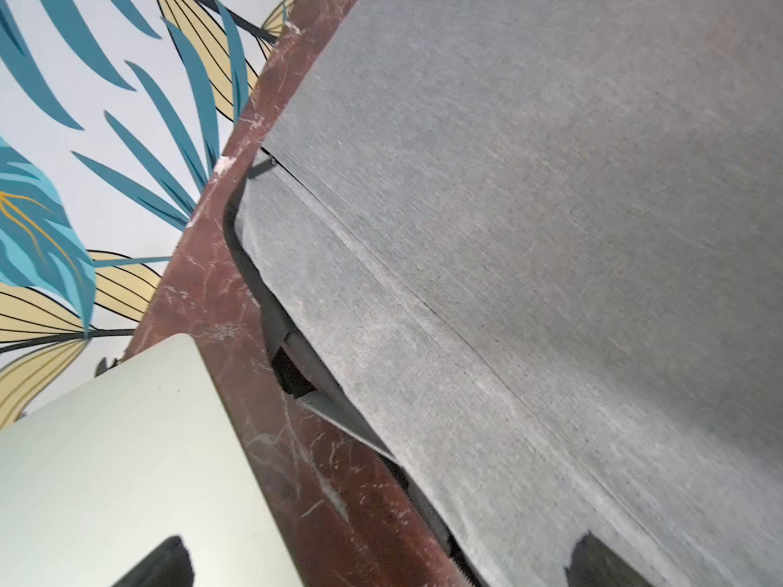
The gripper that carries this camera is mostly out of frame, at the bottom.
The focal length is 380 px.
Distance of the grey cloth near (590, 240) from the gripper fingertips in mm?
around 161 millimetres
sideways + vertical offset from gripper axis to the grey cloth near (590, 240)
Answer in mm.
right: 98 millimetres, then up: 45 millimetres
